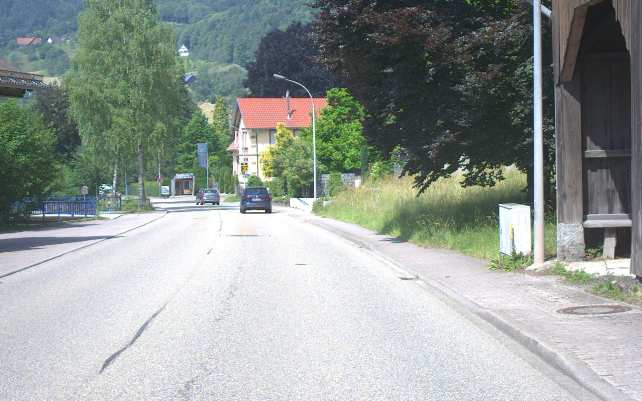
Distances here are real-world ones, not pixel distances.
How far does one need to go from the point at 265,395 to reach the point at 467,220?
18250 mm

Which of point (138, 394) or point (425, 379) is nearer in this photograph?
point (138, 394)

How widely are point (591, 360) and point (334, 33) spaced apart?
16.8 metres

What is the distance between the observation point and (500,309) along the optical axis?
13.4 metres

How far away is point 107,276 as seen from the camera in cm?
1906

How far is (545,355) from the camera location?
9997 millimetres

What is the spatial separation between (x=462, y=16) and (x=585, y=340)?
1467 centimetres

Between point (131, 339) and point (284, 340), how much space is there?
1462 mm

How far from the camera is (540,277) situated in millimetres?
16667

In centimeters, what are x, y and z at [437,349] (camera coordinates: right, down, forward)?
(110, 140, 1055)

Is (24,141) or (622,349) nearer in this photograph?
(622,349)

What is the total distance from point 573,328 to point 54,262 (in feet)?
48.9

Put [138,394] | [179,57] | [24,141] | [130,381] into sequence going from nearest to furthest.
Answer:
[138,394]
[130,381]
[24,141]
[179,57]

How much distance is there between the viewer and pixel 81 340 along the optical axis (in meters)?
11.0

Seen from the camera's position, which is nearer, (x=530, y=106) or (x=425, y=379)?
(x=425, y=379)

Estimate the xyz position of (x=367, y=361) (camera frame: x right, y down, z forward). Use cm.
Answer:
(42, 140, 981)

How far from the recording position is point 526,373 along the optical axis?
9.26 m

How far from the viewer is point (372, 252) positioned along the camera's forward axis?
83.3ft

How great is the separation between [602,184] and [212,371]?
32.7ft

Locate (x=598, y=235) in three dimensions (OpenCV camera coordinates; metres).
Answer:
(4.29, 0.59, 17.58)

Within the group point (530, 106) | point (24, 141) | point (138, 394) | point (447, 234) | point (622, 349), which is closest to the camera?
point (138, 394)

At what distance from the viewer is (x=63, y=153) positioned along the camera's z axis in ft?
176

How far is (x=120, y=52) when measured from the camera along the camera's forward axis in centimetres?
7542
